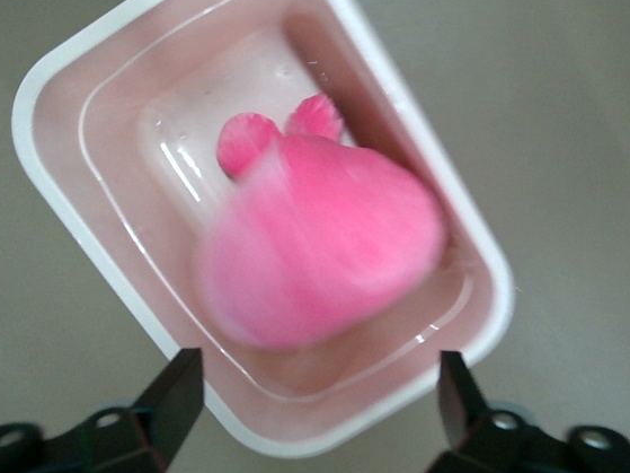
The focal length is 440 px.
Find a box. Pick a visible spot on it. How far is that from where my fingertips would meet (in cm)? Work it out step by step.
Where the fingertips would meet: pixel (325, 365), depth ≈ 16.4 cm
Box: pixel (59, 80), depth ≈ 29.0 cm
Ahead = object depth - fingertip depth = 29.0 - 16.4 = 12.6 cm
Right of the fingertips ≈ -18.8 cm
Down from the fingertips ≈ -14.4 cm
Straight-line distance = √(ahead² + right² + down²) = √(12.6² + (-18.8)² + (-14.4)²) = 26.8 cm
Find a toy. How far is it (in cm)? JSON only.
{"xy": [324, 255], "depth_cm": 28.0}
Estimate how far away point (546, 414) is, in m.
0.491
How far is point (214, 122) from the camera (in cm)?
41.6
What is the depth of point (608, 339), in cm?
48.0
